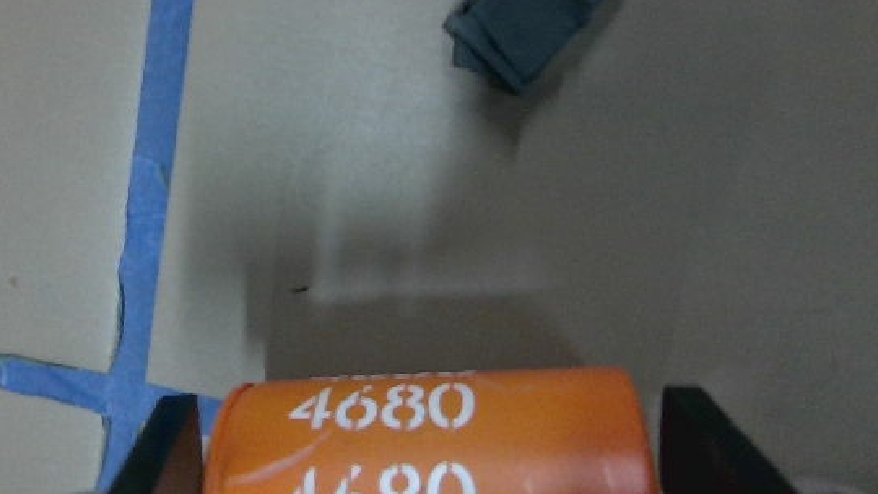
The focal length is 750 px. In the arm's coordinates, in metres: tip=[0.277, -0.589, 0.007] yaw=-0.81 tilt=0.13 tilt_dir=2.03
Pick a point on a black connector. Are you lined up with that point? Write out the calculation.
Black connector: at (511, 28)
Where the gripper would land: (423, 408)
Offset right in the image ≈ 0.018 m
Offset up in the image ≈ 0.080 m
Image right, in the arm's axes = (cos(yaw), sin(yaw)) = (cos(-0.81), sin(-0.81)) = (0.689, -0.724)
Image up, in the arm's axes = (-sin(yaw), cos(yaw)) = (0.724, 0.689)
Move = offset right × image right + offset up × image up = 0.018 × (0.689, -0.724) + 0.080 × (0.724, 0.689) = (0.070, 0.042) m
Target = tip + move = (0.277, -0.589) + (0.070, 0.042) = (0.347, -0.547) m
Length of the move = √(0.070² + 0.042²) = 0.082 m
Lined up (within 0.02 m)? 0.082 ≥ 0.02, so no
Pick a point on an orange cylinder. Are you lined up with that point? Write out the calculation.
Orange cylinder: at (547, 447)
Where the gripper would land: (423, 408)
Offset right in the image ≈ 0.022 m
Offset up in the image ≈ 0.006 m, ignoring height (the point only appears below the landing spot because of the viewpoint)
Image right, in the arm's axes = (cos(yaw), sin(yaw)) = (cos(-0.81), sin(-0.81)) = (0.689, -0.724)
Image up, in the arm's axes = (-sin(yaw), cos(yaw)) = (0.724, 0.689)
Move = offset right × image right + offset up × image up = 0.022 × (0.689, -0.724) + 0.006 × (0.724, 0.689) = (0.020, -0.012) m
Target = tip + move = (0.277, -0.589) + (0.020, -0.012) = (0.297, -0.601) m
Length of the move = √(0.020² + (-0.012)²) = 0.023 m
Lined up (within 0.02 m)? 0.023 ≥ 0.02, so no
